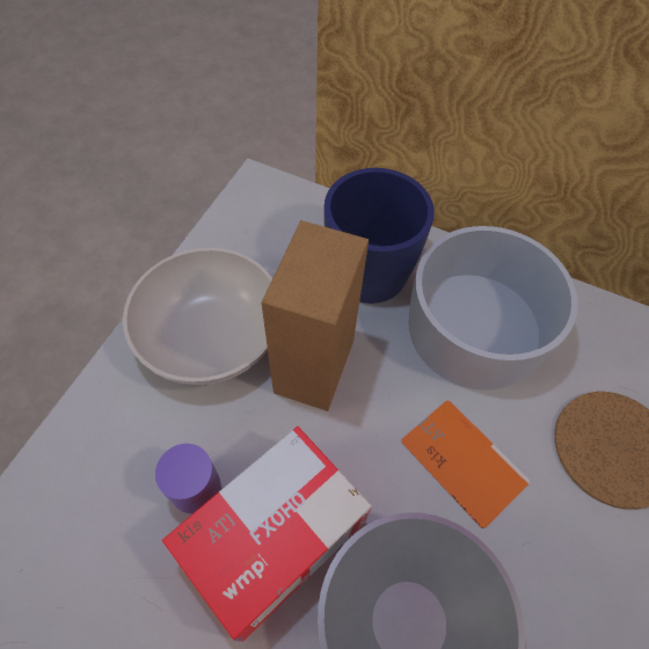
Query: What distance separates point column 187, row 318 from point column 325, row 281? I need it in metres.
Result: 0.18 meters
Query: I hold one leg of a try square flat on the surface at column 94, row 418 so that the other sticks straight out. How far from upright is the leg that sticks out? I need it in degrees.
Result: 0 deg
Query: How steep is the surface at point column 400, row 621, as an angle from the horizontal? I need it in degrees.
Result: 0 deg
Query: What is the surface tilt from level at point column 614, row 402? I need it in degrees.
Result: 0 deg
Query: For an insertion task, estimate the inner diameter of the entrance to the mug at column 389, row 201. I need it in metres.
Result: 0.08 meters
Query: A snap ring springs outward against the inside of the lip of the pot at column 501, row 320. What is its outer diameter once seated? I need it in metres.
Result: 0.11 meters
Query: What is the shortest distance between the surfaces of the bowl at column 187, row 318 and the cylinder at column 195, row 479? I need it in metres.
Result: 0.05 meters
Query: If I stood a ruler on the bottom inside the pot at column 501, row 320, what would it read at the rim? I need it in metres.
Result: 0.06 meters
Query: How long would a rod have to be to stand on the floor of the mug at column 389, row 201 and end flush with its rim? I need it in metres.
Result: 0.08 meters
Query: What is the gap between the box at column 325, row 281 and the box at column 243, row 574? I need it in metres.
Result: 0.04 meters
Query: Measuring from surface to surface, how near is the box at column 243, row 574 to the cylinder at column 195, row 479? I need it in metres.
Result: 0.01 meters
